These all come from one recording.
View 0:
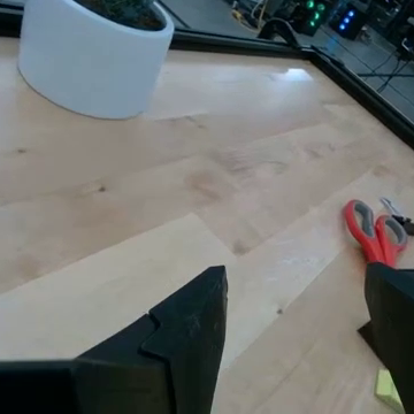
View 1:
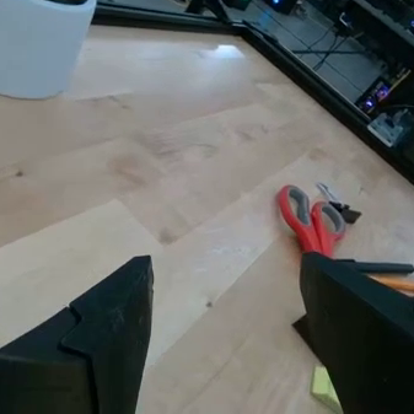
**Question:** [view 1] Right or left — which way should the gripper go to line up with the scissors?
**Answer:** Right.

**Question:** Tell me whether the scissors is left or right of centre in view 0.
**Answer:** Right.

